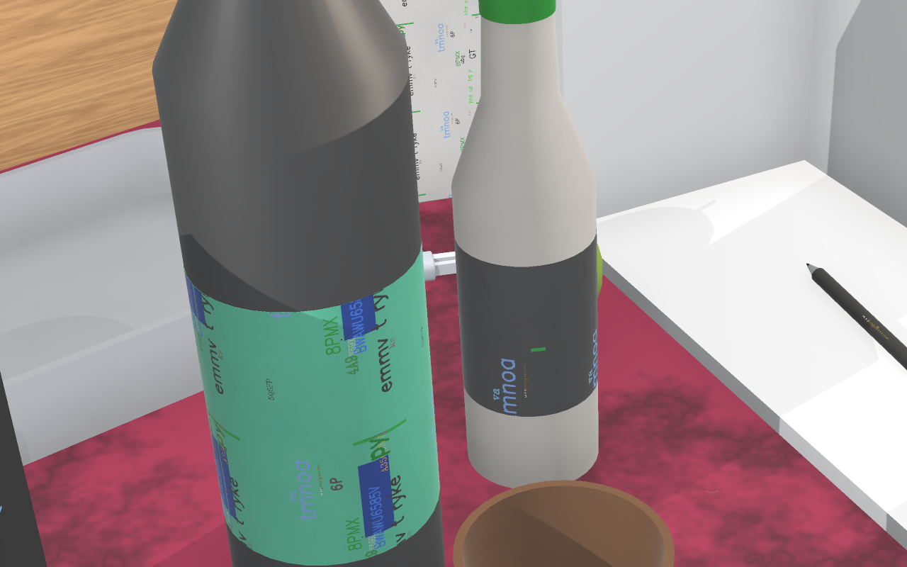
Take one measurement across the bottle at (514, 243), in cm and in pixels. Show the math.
Real span ≈ 5.8 cm
Endpoints: (455, 245), (596, 241)
Span in pixels = √((596 - 455)² + (245 - 241)²) = 141 px
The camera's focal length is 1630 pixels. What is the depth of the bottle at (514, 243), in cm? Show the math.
Distance = focal length · real span / span in pixels = 1630 · 5.8 / 141 = 67.0 cm
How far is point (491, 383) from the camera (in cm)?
69.6
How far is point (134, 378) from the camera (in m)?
0.772
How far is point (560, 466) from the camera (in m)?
0.715
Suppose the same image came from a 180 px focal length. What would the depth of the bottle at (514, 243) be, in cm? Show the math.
Distance = focal length · real span / span in pixels = 180 · 5.8 / 141 = 7.4 cm
